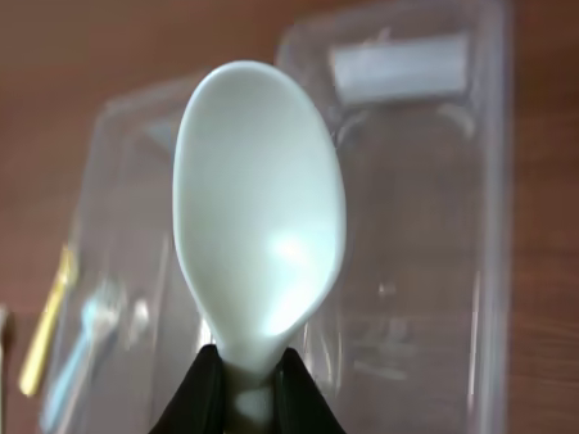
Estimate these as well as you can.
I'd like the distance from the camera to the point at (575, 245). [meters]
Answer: 0.272
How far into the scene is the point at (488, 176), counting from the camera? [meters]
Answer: 0.304
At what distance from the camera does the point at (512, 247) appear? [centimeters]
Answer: 28.5
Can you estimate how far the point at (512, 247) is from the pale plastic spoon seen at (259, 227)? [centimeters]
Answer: 23.6
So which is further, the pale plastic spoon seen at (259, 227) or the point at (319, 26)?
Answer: point at (319, 26)
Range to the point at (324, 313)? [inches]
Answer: 12.5
